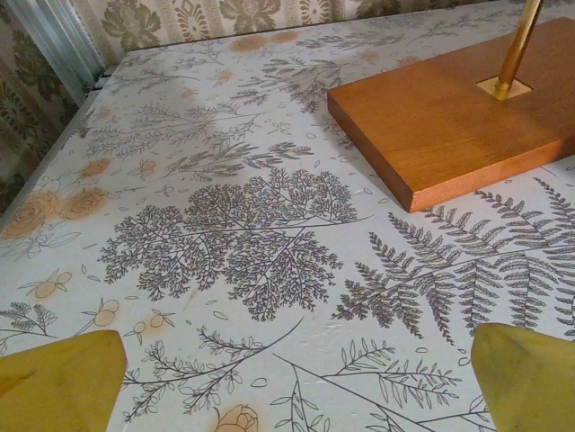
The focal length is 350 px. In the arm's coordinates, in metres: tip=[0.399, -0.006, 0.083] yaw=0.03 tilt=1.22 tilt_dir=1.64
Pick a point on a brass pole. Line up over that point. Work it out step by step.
Brass pole: at (516, 44)
Where the gripper would land: (318, 412)
Error right in the picture ~ 0.139 m
Error up in the picture ~ 0.182 m
Picture right, in the arm's axes = (cos(yaw), sin(yaw)) = (cos(0.03), sin(0.03)) = (1.000, 0.030)
Picture up, in the arm's axes = (-sin(yaw), cos(yaw)) = (-0.030, 1.000)
Move = error right * picture right + error up * picture up = 0.139 * (1.000, 0.030) + 0.182 * (-0.030, 1.000) = (0.134, 0.186) m
New position = tip + move = (0.399, -0.006) + (0.134, 0.186) = (0.533, 0.180) m
Length of the move = sqrt(0.134**2 + 0.186**2) = 0.229 m
Already lined up (within 0.02 m)? 0.229 >= 0.02, so no
